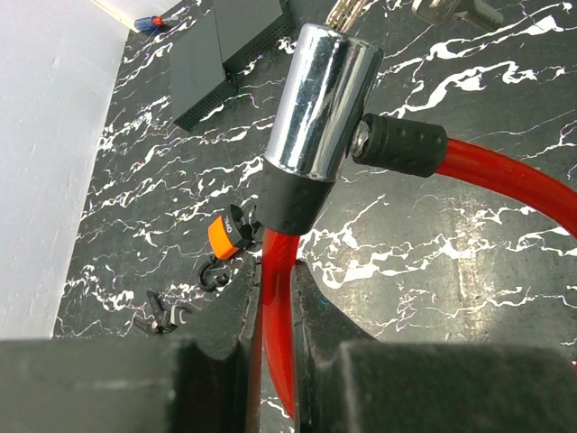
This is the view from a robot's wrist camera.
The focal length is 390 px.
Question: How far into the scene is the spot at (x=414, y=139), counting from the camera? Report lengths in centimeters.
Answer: About 12 centimeters.

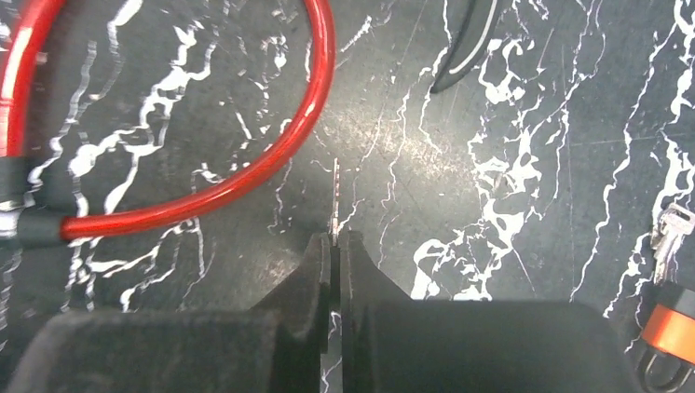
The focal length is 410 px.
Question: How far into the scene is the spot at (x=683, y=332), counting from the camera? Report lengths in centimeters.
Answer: About 25 centimeters.

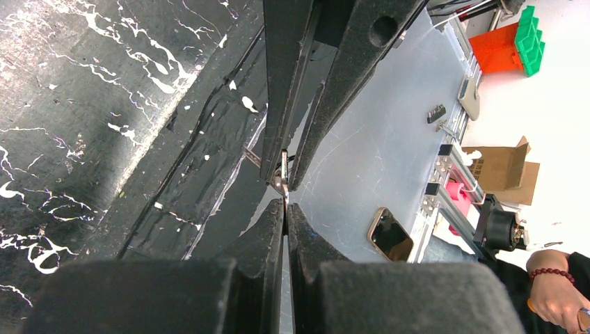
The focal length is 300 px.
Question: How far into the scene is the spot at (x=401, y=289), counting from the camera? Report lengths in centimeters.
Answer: About 3 centimeters.

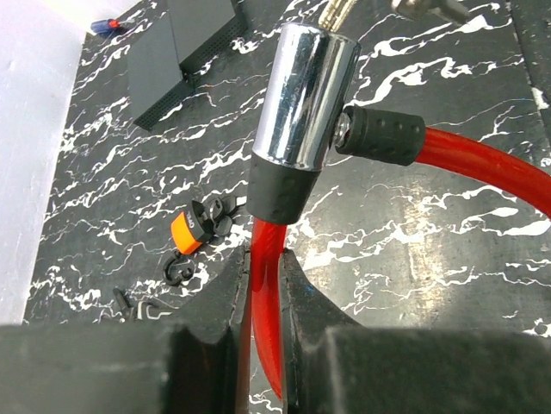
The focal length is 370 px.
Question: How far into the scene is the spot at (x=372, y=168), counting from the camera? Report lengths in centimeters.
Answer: About 32 centimeters.

